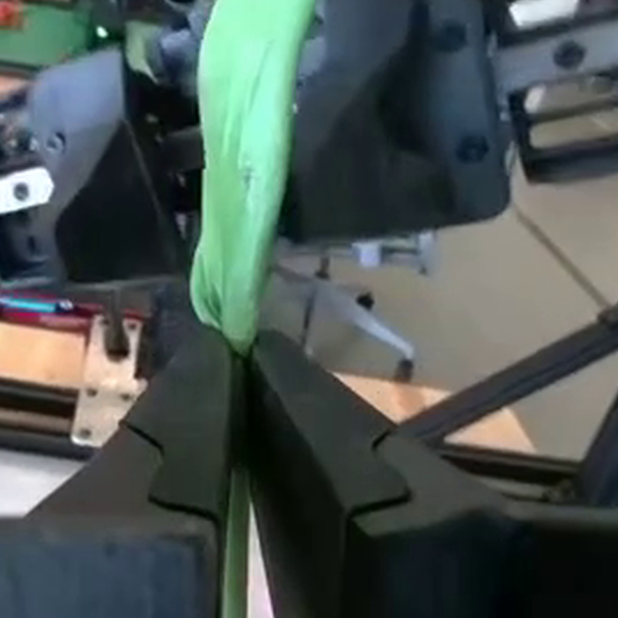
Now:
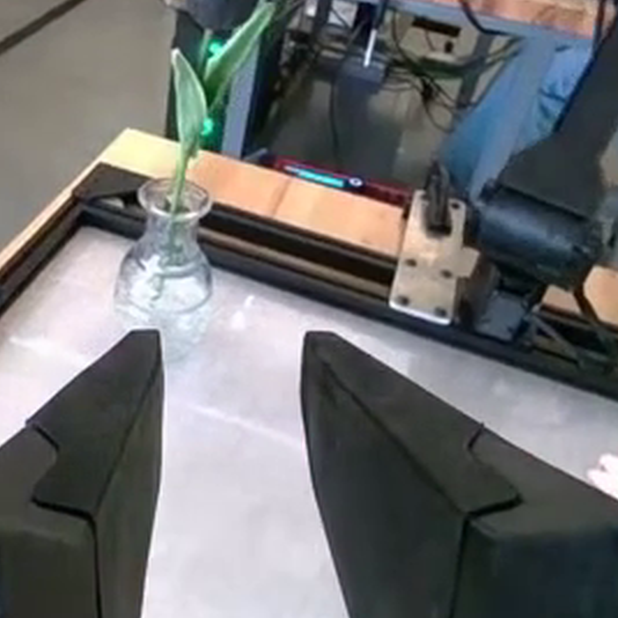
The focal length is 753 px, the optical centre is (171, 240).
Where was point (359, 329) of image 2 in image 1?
[50, 470]
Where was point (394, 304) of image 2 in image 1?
[76, 438]
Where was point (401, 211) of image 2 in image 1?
[83, 340]
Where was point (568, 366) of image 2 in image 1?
hidden
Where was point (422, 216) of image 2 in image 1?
[102, 341]
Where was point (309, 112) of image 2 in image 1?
hidden
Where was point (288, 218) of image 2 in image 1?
out of view
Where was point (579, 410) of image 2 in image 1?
hidden
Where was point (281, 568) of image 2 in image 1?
out of view
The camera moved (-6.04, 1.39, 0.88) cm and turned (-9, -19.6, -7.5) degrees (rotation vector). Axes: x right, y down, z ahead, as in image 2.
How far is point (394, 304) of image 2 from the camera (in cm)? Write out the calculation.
Same point in image 1: (76, 438)
Lens distortion: small
Without the rotation = (76, 438) rotated by (9, 19.6, 7.5) degrees = (318, 319)
Disparity in x = 318 − 394 = -76 px
Pixels from centre = 318 − 171 = 147 px
Depth = (focal length × move right − pixels from centre × move ahead) ÷ disparity = (753 × (-6.04) − 147 × 0.88) ÷ (-76) = (-4548.12 − 129.36) ÷ (-76) = -4677.48 ÷ (-76) = 61.5 cm
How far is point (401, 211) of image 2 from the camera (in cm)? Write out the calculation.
Same point in image 1: (83, 340)
Lens distortion: small
Without the rotation = (83, 340) rotated by (9, 19.6, 7.5) degrees = (339, 226)
Disparity in x = 339 − 401 = -62 px
Pixels from centre = 339 − 171 = 168 px
Depth = (focal length × move right − pixels from centre × move ahead) ÷ disparity = (753 × (-6.04) − 168 × 0.88) ÷ (-62) = (-4548.12 − 147.84) ÷ (-62) = -4695.96 ÷ (-62) = 75.7 cm
